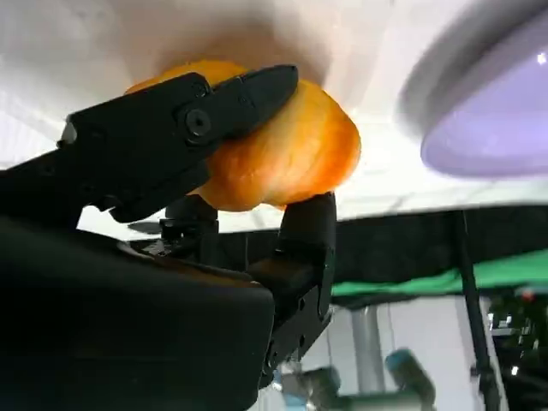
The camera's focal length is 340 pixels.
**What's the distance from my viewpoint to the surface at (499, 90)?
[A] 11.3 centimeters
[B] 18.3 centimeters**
[B] 18.3 centimeters

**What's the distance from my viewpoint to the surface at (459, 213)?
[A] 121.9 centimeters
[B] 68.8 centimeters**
[B] 68.8 centimeters

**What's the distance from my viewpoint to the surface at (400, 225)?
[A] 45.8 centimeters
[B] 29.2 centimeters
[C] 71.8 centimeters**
[C] 71.8 centimeters

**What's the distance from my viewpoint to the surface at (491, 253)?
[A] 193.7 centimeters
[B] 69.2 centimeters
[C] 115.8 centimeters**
[B] 69.2 centimeters

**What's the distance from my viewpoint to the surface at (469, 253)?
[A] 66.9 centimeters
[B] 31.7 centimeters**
[A] 66.9 centimeters

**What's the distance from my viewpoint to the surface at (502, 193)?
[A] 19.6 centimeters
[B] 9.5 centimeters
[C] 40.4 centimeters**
[C] 40.4 centimeters

